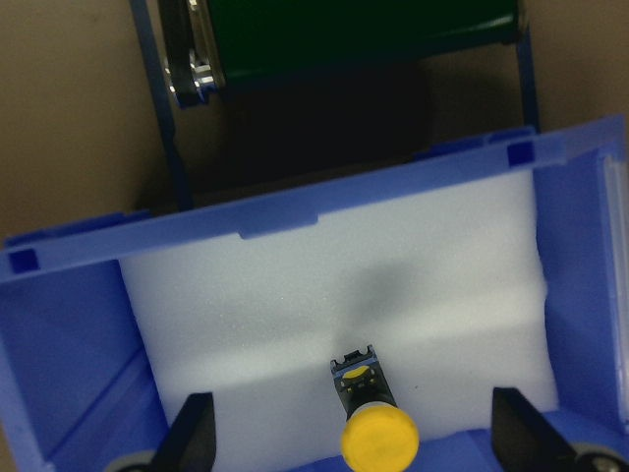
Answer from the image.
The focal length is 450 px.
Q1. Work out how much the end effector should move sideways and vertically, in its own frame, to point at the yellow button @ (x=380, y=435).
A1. Move the gripper 2.0cm right and 4.8cm down.

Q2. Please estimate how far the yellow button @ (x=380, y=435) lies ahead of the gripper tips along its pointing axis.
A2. 6.6cm forward.

